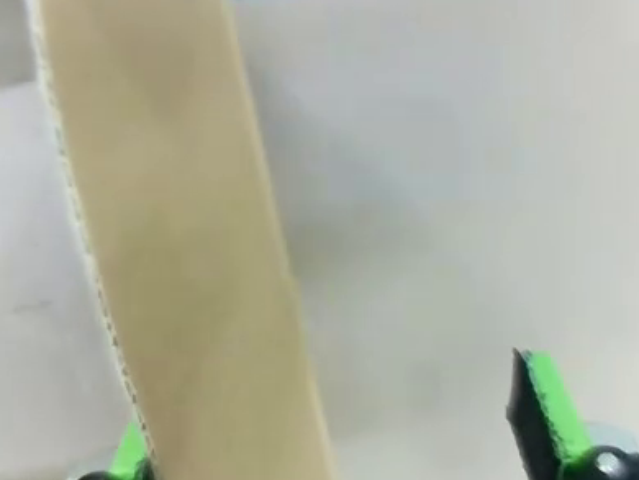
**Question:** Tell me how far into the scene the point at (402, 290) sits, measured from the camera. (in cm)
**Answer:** 34.4

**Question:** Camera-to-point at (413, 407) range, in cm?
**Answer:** 35.7

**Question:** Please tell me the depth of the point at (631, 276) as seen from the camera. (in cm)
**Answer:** 36.6

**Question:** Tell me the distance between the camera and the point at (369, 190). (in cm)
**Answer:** 33.3

